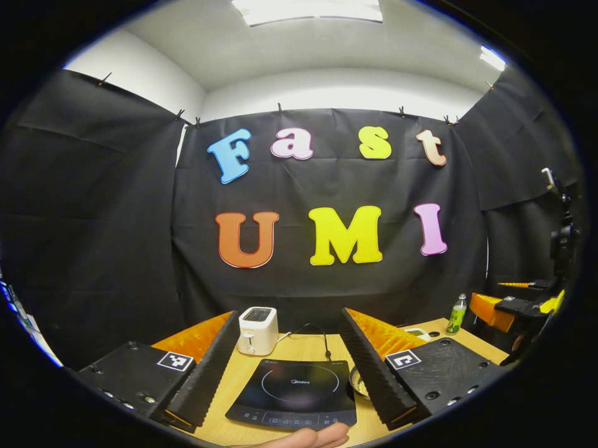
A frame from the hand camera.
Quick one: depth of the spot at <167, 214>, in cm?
87 centimeters

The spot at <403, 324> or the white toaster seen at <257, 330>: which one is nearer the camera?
the white toaster seen at <257, 330>

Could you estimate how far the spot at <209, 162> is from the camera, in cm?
98 centimeters

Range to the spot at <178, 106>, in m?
1.42 meters

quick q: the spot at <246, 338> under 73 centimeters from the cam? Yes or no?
yes

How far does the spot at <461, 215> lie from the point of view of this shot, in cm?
81 centimeters

